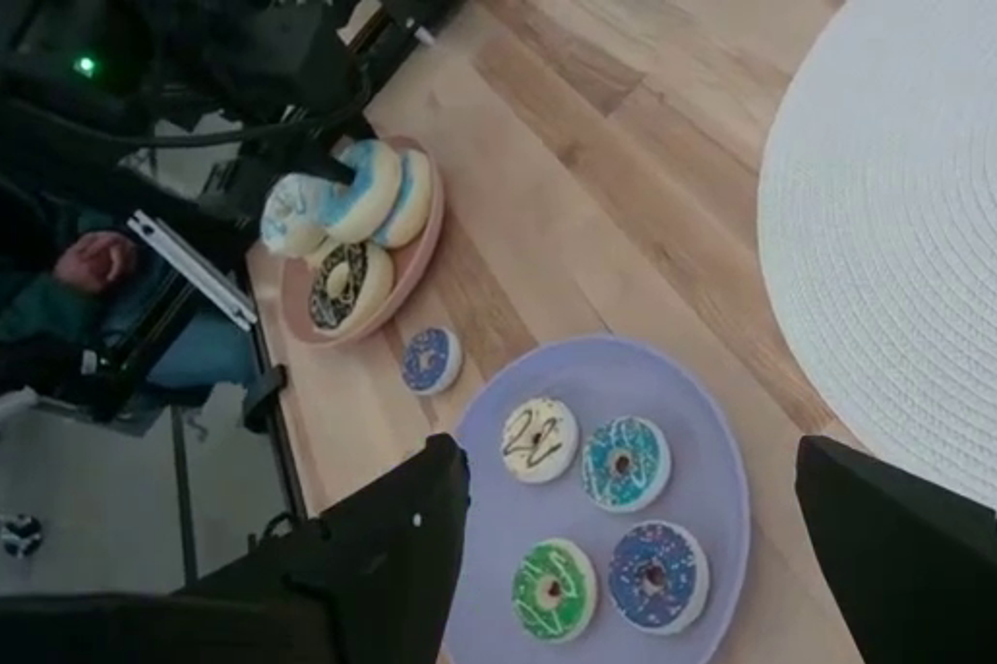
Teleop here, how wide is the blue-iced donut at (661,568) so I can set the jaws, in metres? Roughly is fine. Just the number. 0.05
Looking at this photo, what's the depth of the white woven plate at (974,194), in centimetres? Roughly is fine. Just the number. 28
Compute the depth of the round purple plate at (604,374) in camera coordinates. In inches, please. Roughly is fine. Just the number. 14
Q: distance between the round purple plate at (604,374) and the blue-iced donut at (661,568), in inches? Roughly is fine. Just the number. 4
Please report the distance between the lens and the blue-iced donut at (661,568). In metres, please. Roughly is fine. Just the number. 0.29
